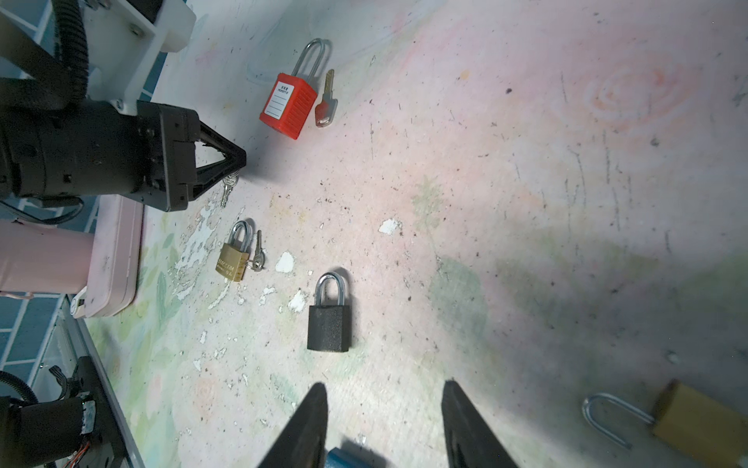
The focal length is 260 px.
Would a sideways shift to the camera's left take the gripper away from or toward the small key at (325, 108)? toward
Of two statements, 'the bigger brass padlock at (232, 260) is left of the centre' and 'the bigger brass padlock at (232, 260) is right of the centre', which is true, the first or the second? the first
